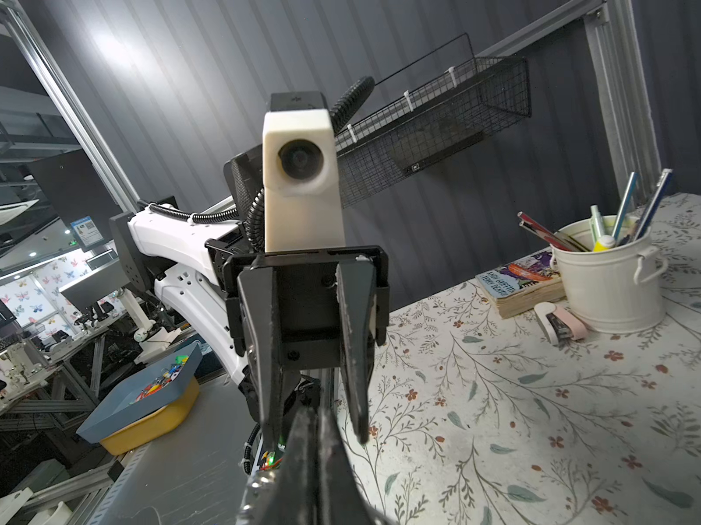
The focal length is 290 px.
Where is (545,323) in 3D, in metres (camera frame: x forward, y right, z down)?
(0.451, 0.269, 0.079)

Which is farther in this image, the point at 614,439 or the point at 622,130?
the point at 622,130

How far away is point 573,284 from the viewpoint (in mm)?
428

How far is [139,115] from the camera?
0.606m

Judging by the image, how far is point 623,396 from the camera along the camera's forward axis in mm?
355

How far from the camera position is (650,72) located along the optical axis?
0.594 meters

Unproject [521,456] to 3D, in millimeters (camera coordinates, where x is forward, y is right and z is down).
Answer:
(341, 178, 193)

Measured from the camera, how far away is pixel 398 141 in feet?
2.077

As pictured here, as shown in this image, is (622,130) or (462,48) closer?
(462,48)

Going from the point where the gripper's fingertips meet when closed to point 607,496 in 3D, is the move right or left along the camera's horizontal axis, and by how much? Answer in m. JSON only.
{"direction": "right", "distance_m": 0.233}

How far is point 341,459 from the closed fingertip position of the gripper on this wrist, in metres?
0.024

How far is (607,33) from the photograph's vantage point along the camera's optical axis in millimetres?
594

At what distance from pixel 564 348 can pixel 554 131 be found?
45.1 centimetres

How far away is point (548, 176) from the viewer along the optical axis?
68.9 cm

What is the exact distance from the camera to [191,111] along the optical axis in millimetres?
609

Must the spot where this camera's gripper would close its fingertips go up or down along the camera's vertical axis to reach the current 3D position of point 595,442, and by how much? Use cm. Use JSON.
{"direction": "down", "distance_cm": 11.9}

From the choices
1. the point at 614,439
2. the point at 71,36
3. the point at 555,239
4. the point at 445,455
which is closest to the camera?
the point at 614,439

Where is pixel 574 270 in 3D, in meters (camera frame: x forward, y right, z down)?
(0.416, 0.284, 0.009)

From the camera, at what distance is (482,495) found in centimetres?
32.4

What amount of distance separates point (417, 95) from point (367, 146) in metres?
0.131

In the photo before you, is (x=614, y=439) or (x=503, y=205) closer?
(x=614, y=439)

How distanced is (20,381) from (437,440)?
10.751 ft

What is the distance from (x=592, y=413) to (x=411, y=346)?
261mm

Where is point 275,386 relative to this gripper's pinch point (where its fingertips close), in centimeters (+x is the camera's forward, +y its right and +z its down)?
(1.9, -1.8, -0.3)

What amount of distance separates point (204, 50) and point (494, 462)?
2.648 feet

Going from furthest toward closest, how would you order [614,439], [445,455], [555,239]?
[555,239] → [445,455] → [614,439]

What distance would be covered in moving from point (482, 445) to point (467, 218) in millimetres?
466
